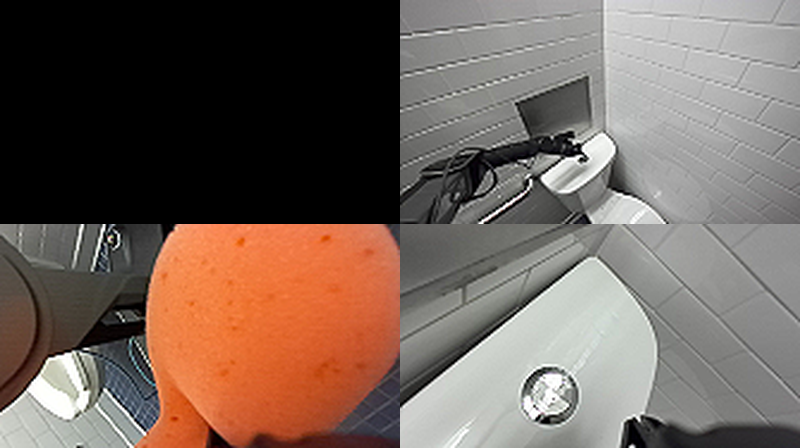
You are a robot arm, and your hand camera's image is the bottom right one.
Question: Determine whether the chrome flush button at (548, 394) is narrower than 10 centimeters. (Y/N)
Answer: Y

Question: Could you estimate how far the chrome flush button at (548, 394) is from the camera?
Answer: I'd say 22.1 centimeters.

